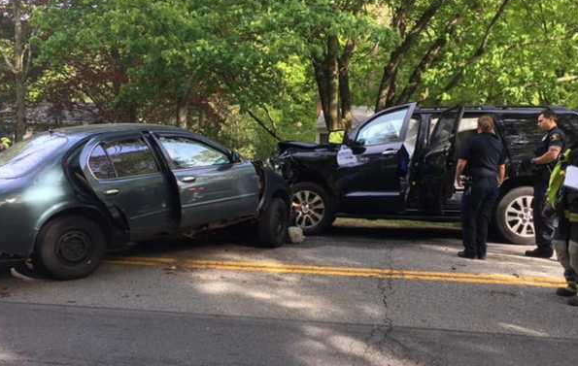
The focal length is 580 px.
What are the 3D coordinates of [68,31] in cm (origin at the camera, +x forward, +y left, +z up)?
(1104, 423, 290)

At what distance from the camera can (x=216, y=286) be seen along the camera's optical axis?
18.6 feet

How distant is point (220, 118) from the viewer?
59.1 feet

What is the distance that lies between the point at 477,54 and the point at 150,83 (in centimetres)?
704

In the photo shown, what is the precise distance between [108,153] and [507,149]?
5.16 meters

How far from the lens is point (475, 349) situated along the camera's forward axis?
421cm

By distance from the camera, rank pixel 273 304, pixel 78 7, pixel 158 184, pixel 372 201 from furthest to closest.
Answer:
pixel 78 7 > pixel 372 201 > pixel 158 184 > pixel 273 304

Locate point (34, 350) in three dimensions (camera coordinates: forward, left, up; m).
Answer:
(4.05, 1.79, -1.18)

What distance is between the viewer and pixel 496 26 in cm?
1281

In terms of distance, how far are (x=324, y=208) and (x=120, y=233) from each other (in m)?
3.32

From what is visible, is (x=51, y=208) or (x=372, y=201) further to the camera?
(x=372, y=201)

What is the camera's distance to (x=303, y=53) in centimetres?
1028

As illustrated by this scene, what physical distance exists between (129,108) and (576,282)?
12905 millimetres

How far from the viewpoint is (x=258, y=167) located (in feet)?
24.4

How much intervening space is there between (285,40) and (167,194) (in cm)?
474

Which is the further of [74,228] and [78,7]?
[78,7]

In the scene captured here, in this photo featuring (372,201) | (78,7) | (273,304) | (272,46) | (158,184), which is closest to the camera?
(273,304)

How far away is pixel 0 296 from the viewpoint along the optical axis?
5.25m

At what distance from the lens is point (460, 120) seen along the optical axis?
7985 mm

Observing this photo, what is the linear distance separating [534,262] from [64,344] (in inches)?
207

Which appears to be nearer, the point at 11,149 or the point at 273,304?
the point at 273,304

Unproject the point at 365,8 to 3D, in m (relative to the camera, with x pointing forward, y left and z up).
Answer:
(12.70, -1.67, 3.82)

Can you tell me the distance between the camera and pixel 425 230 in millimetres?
9230
